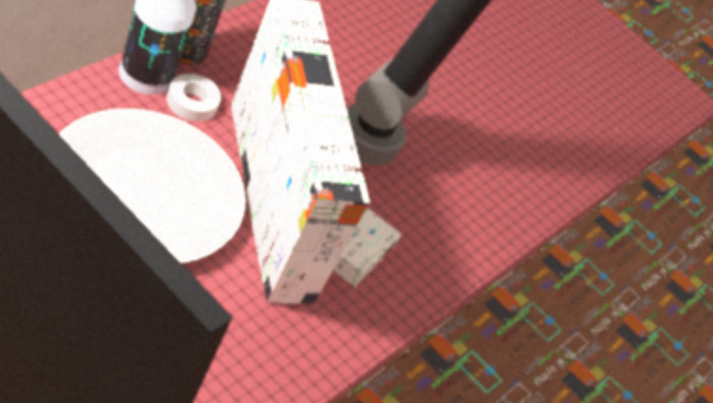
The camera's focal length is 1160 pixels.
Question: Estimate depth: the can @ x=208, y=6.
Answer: about 4.7 ft

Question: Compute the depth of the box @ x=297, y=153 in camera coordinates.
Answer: about 4.0 ft

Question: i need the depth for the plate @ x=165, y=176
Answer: about 4.5 ft

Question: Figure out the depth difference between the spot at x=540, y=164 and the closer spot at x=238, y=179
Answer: about 0.8 ft

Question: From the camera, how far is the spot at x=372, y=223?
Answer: about 4.6 ft

